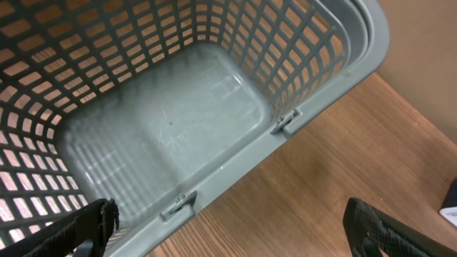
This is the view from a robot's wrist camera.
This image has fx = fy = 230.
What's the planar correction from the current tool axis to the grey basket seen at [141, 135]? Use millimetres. left: 158 mm, down: 124 mm
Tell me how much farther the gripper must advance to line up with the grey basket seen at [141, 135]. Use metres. 0.300 m
